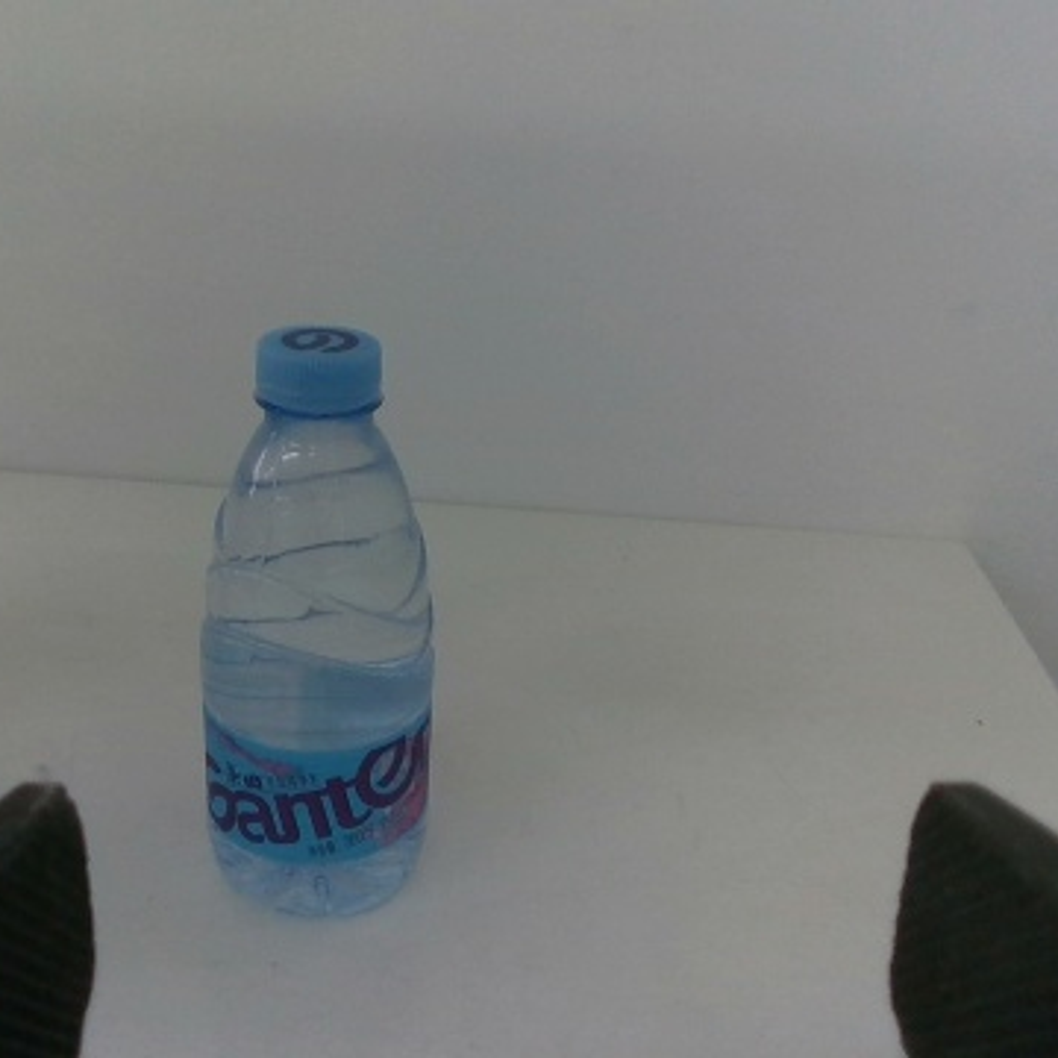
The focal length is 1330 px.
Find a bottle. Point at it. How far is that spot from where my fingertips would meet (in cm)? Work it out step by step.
Where the fingertips would meet: pixel (500, 881), depth ≈ 11.9 cm
Bottle: pixel (318, 601), depth ≈ 33.5 cm
Ahead = object depth − fingertip depth = 33.5 − 11.9 = 21.6 cm
Right of the fingertips ≈ -3.4 cm
Down from the fingertips ≈ -1.3 cm
Distance = √(ahead² + right² + down²) = √(21.6² + (-3.4)² + (-1.3)²) = 21.9 cm
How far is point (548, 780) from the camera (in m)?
0.447
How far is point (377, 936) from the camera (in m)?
0.373
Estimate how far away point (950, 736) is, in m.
0.487
